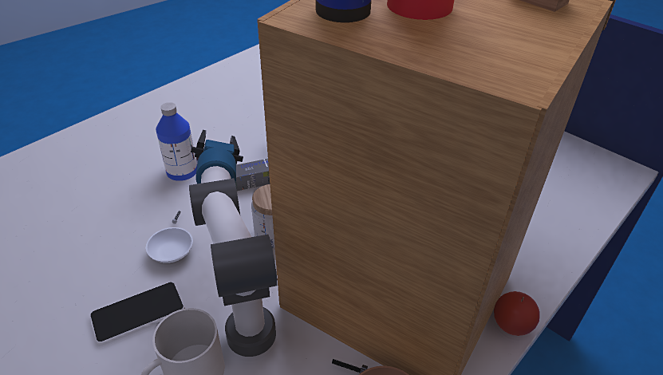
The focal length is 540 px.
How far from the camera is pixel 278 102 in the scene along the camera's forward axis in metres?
0.639

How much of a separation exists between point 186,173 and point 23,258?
347mm

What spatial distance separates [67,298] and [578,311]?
136.9 centimetres

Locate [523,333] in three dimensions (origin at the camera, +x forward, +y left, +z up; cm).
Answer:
(86.7, -31.0, -23.6)

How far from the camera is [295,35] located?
1.858ft

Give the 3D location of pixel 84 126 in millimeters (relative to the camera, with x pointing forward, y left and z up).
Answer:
(1316, 607, 150)

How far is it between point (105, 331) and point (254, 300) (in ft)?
0.914

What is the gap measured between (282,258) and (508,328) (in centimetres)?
38.2

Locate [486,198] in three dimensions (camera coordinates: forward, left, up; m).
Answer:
(0.550, -0.158, -0.011)

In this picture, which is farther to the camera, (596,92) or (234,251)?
(596,92)

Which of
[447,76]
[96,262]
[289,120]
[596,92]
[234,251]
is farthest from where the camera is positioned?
[596,92]

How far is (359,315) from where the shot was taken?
805mm

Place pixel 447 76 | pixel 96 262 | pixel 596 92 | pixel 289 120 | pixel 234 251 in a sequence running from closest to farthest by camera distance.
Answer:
pixel 447 76 → pixel 234 251 → pixel 289 120 → pixel 96 262 → pixel 596 92

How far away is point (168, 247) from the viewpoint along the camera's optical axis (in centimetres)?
102.1

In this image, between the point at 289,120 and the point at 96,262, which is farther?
the point at 96,262

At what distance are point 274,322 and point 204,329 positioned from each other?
0.364 feet

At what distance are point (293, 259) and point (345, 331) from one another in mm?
148

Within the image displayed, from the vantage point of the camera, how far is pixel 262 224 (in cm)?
98.6

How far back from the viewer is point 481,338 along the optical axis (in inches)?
35.02

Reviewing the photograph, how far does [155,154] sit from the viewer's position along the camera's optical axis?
1.239 metres

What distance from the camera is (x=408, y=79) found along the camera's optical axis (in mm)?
520

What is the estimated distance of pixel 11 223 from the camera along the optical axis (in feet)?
3.502

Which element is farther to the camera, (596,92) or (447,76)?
(596,92)
